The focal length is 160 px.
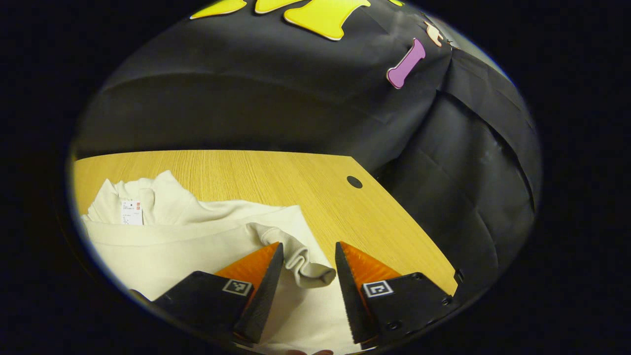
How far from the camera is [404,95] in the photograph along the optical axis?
486 millimetres

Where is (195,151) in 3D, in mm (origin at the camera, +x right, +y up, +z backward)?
(-260, 73, -266)

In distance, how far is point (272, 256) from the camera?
0.338 ft

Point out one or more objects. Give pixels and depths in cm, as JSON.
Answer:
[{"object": "sleeve cuff", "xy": [308, 268], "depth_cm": 13.2}, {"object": "wooden table", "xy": [276, 172], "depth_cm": 34.5}, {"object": "cream garment", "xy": [196, 236], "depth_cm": 13.9}]

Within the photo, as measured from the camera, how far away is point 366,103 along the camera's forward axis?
0.439 metres

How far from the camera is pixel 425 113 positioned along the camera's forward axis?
0.637 metres

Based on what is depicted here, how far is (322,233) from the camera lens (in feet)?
0.868

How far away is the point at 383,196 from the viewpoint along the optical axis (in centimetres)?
47.6

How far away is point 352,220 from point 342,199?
65mm

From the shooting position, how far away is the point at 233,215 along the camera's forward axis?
20.1 cm

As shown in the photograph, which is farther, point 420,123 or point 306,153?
point 420,123

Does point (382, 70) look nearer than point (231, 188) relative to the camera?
No

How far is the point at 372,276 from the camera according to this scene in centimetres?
7.3

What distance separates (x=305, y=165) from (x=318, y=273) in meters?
0.327

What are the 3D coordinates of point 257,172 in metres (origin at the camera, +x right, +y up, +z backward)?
(-0.120, 0.020, -0.313)

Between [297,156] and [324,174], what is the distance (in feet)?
0.310

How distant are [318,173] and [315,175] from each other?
15 millimetres

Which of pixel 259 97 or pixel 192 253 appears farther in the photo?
pixel 259 97
